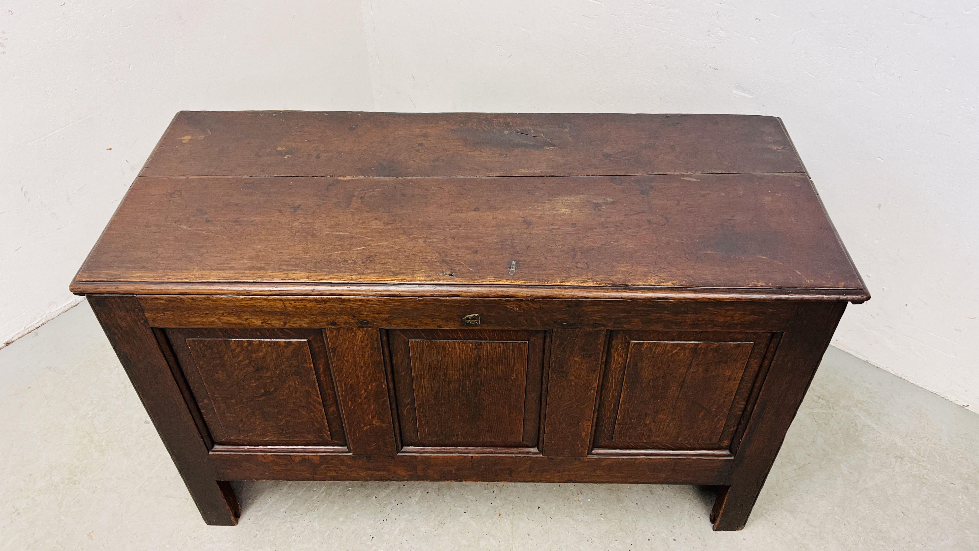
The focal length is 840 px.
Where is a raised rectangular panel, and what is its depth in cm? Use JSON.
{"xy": [259, 384], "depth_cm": 140.1}
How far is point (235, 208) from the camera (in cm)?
138.2
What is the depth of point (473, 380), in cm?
139.8
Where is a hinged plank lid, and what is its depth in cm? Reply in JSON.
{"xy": [472, 218], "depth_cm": 136.3}
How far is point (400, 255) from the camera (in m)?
1.293
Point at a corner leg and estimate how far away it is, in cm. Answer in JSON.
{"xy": [164, 405], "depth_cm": 141.2}
